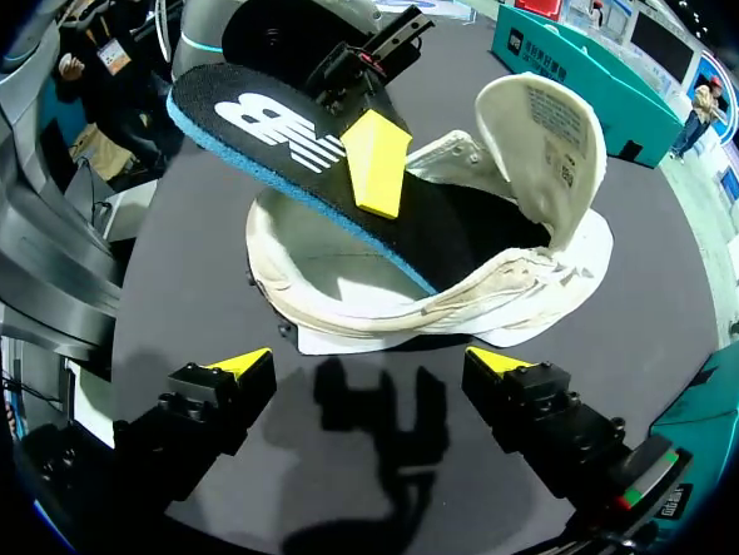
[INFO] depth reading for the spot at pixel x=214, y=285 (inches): 8.7
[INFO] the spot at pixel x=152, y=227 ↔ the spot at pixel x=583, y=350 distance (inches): 19.6
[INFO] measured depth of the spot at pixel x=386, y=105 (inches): 4.1
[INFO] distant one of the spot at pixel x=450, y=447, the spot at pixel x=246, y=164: spot at pixel x=450, y=447
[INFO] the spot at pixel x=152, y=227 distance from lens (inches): 10.0
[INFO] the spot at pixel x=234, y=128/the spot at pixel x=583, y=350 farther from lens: spot at pixel x=583, y=350
